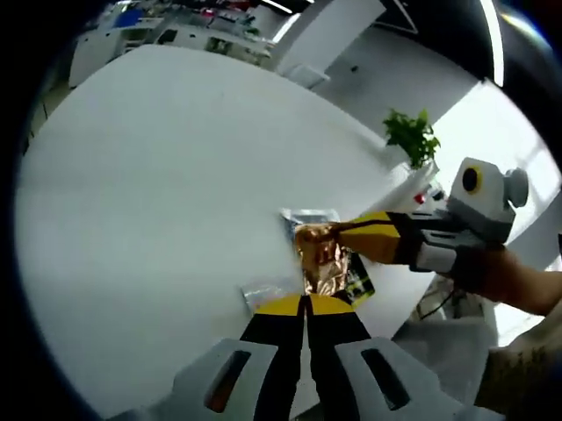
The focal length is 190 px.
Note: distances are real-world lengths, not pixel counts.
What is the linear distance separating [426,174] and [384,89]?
8.960 feet

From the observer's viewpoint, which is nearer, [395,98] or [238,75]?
[238,75]

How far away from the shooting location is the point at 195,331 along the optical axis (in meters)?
0.12

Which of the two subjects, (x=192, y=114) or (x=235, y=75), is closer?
(x=192, y=114)

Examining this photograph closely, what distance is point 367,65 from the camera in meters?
2.07

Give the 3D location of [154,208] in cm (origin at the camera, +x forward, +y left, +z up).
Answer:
(15.0, 15.0, 0.7)

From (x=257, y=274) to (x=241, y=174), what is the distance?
140 mm

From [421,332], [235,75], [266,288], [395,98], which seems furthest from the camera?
[395,98]

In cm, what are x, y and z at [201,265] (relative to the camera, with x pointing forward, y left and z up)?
(15.4, 9.2, -4.7)

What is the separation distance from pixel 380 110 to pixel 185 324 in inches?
111.96

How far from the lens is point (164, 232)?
0.15 meters

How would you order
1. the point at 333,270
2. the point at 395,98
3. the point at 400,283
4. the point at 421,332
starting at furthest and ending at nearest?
the point at 395,98
the point at 400,283
the point at 421,332
the point at 333,270

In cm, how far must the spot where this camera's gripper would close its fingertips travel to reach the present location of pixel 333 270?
3.7

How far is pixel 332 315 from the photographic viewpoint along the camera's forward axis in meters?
0.08

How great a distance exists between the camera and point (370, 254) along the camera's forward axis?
13.7 cm

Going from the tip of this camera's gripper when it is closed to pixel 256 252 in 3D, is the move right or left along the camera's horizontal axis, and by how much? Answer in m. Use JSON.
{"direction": "left", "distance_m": 0.044}

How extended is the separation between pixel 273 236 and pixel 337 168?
297 mm

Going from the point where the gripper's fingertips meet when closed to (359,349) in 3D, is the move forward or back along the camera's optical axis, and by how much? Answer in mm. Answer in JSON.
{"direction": "back", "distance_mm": 73}

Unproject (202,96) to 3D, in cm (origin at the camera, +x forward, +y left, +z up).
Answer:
(30.6, 21.2, 26.0)

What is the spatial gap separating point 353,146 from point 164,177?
0.68 m

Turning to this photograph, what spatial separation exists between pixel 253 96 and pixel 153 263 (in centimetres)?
49.5

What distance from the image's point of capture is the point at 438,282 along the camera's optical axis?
61.66 inches

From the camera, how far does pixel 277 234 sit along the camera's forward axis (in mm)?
228

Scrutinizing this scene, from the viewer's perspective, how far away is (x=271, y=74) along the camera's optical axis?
2.579ft

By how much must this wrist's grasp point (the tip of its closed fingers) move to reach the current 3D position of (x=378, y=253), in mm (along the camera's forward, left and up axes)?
(9, -64, 21)

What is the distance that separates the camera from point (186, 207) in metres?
0.17

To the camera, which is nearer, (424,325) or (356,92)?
(424,325)
